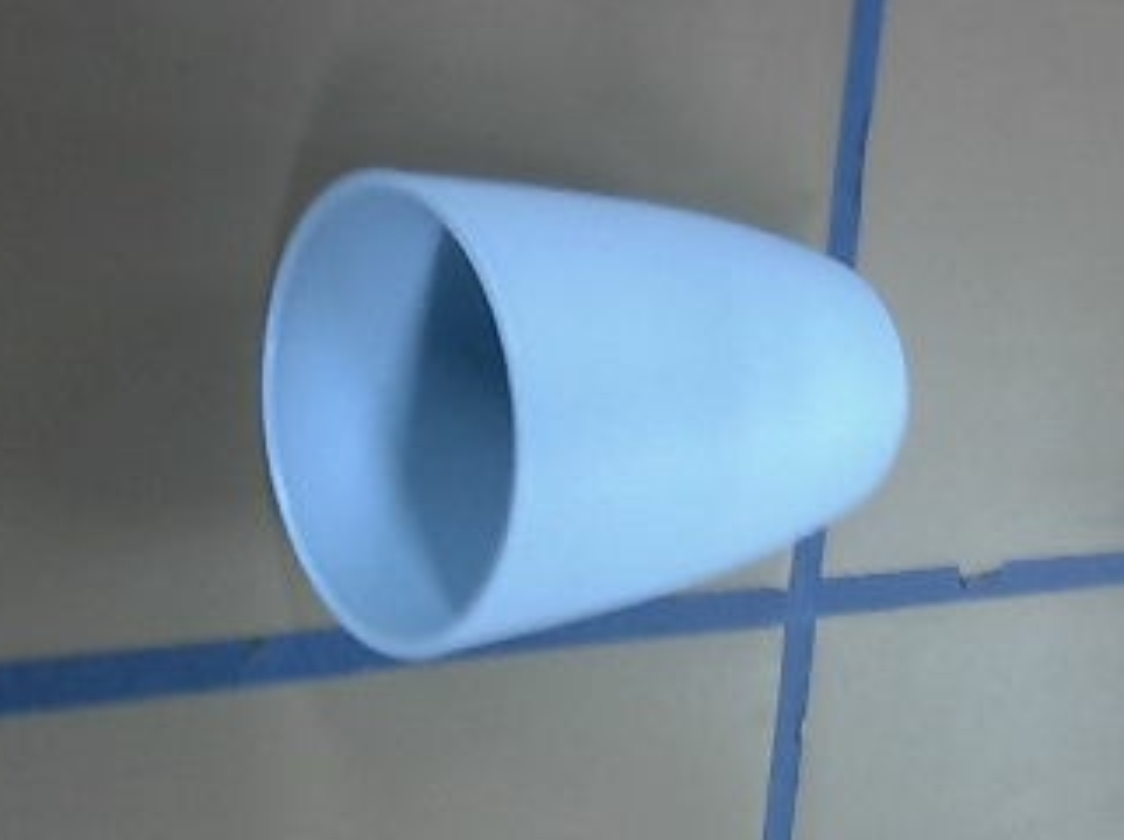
What's the range from the camera to the pale blue-white cup?
=> 0.262 metres
Can u tell how long the pale blue-white cup is
=> 0.129 metres
Jaw opening for the pale blue-white cup?
=> 0.075 metres
